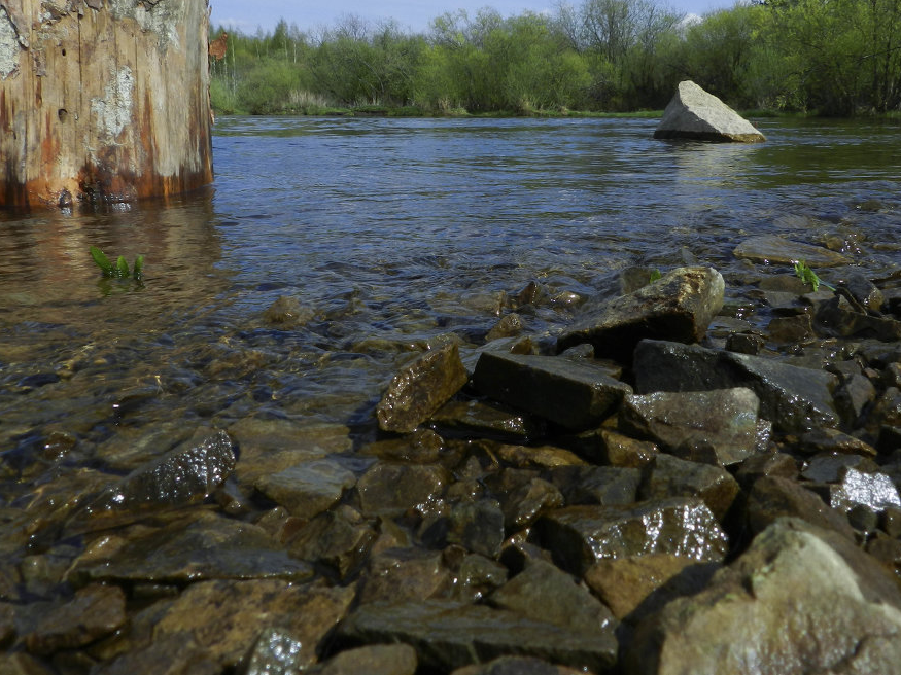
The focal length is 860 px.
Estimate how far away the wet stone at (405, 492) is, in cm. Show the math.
Endpoints: (355, 487), (442, 487)
Real size ≈ 4.5 cm
Apparent size = 442 - 355 = 87 px
Depth = focal length × real size / apparent size = 860 × 4.5 / 87 = 44.5 cm
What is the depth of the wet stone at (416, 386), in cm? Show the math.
Endpoints: (378, 426), (459, 350)
Real size ≈ 6.7 cm
Apparent size = √((459 - 378)² + (426 - 350)²) = 111 px
Depth = focal length × real size / apparent size = 860 × 6.7 / 111 = 51.9 cm
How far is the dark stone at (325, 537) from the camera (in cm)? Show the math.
Endpoints: (356, 510), (310, 562)
Real size ≈ 3.3 cm
Apparent size = √((356 - 310)² + (562 - 510)²) = 69 px
Depth = focal length × real size / apparent size = 860 × 3.3 / 69 = 41.1 cm
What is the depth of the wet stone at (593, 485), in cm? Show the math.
Endpoints: (545, 477), (641, 477)
Real size ≈ 4.9 cm
Apparent size = 641 - 545 = 96 px
Depth = focal length × real size / apparent size = 860 × 4.9 / 96 = 43.9 cm
